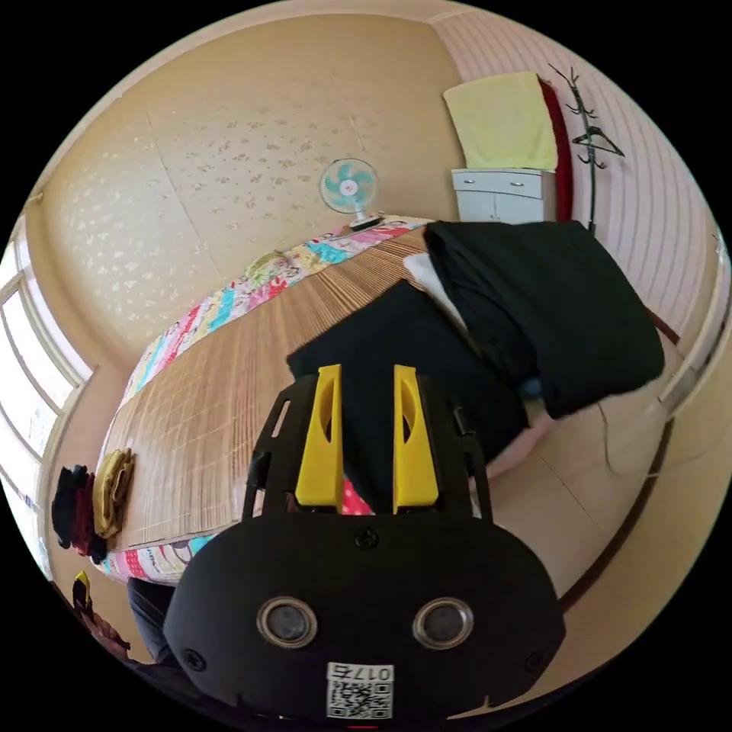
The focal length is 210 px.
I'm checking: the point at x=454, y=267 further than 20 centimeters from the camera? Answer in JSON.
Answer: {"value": true}
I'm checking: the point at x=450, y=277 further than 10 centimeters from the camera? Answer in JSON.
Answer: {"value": true}
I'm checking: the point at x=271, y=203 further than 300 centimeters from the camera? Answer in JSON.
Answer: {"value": false}
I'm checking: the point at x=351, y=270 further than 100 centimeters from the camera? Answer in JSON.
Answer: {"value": false}
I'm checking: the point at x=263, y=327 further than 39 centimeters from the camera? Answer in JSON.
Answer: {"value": true}
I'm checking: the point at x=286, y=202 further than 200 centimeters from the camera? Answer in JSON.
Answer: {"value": false}
